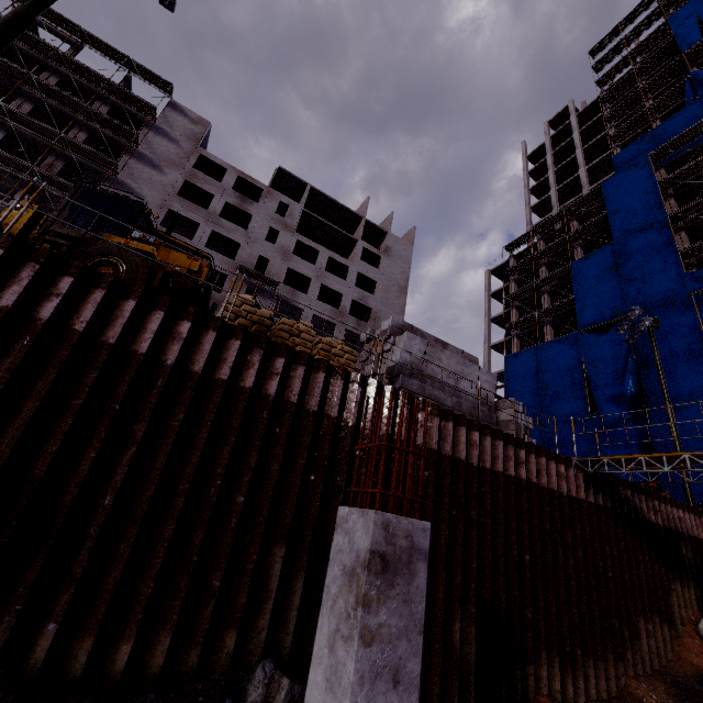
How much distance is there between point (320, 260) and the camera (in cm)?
3972

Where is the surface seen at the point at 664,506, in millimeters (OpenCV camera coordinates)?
(12489, 6211, 14047)

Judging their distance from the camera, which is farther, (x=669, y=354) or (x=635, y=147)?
(x=635, y=147)

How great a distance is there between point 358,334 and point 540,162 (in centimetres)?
4243

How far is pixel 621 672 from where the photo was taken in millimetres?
10016

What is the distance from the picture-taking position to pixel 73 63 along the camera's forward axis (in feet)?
102

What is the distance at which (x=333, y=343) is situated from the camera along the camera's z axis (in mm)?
9789

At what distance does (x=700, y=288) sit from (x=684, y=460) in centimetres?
2287

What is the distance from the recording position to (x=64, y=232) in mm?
9039

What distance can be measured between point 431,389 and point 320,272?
3089cm

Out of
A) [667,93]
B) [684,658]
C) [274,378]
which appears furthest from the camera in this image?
[667,93]

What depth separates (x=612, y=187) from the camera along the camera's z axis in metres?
34.7

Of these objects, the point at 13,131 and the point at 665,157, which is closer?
the point at 13,131

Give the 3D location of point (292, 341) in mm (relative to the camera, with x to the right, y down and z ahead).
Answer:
(-1518, -270, 9078)

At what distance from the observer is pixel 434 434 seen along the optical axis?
9211mm

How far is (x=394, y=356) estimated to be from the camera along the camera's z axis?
10.7 m

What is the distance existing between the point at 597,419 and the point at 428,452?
26081 millimetres

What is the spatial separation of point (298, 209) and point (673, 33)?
1847 inches

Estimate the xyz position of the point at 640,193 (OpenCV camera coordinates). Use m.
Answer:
(26.22, -14.28, 31.84)

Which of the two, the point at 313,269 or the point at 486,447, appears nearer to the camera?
the point at 486,447

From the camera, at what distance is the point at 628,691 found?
31.7ft

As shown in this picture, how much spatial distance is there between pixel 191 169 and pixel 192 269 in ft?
105

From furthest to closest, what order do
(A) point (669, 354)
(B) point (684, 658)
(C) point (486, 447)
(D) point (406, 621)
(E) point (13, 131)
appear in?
1. (E) point (13, 131)
2. (A) point (669, 354)
3. (B) point (684, 658)
4. (C) point (486, 447)
5. (D) point (406, 621)
